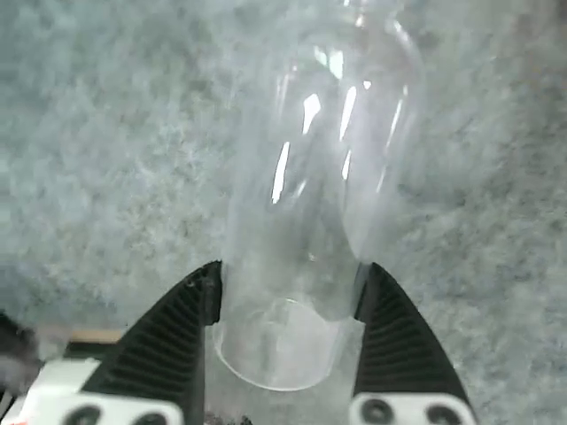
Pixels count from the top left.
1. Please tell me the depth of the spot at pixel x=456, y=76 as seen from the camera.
About 0.116 m from the camera.
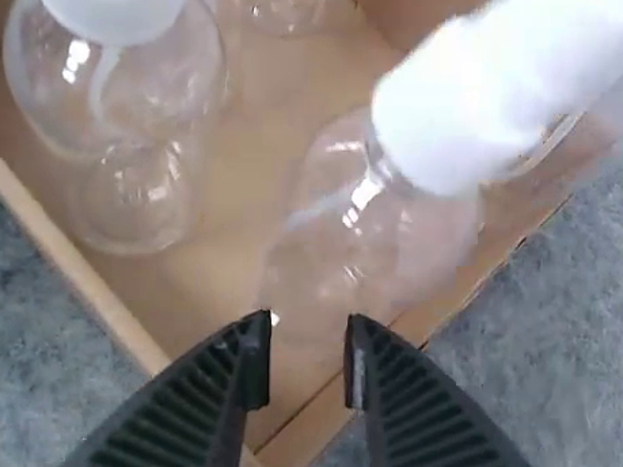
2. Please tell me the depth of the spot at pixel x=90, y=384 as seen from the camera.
About 0.186 m from the camera.
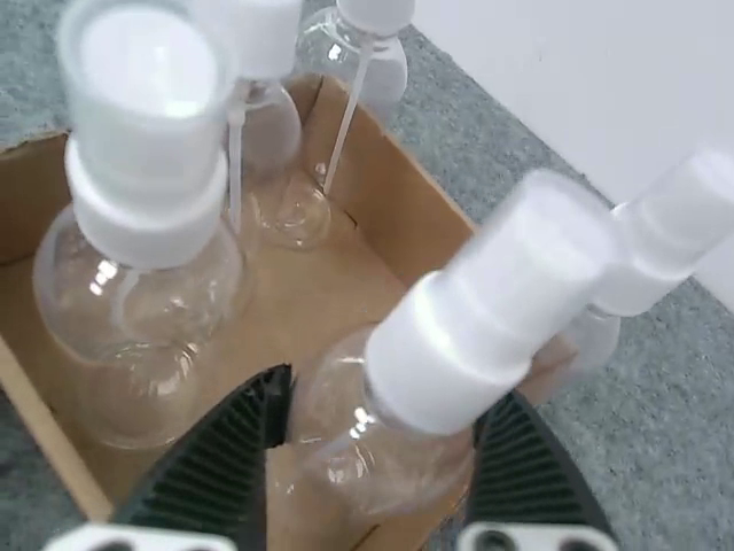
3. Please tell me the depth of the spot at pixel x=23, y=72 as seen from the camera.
About 0.218 m from the camera.
